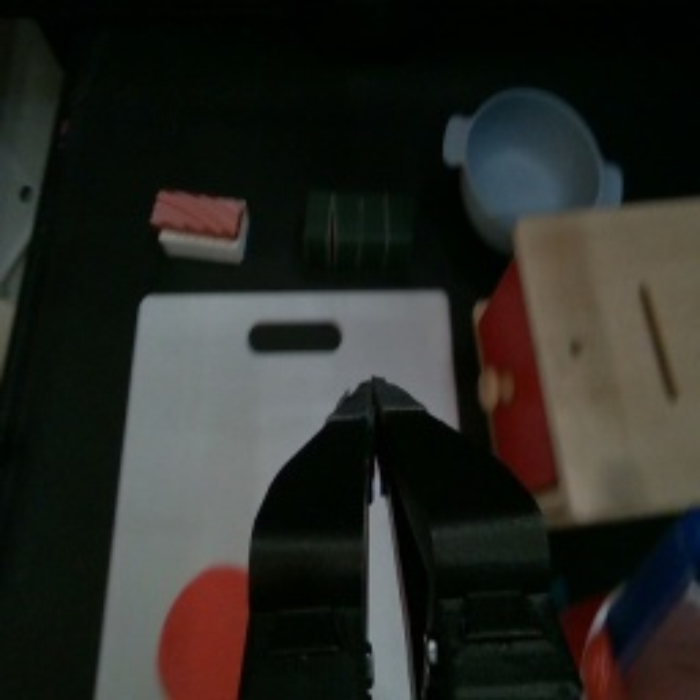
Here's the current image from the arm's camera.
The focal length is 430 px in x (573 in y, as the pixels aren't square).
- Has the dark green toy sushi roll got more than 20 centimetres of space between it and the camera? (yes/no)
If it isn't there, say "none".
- yes
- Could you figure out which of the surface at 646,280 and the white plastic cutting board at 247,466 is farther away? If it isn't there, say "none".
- Farther: the white plastic cutting board at 247,466
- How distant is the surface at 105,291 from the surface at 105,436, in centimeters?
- That's roughly 10.1 centimetres.
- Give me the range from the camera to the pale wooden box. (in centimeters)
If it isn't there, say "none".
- Depth: 26.2 centimetres.
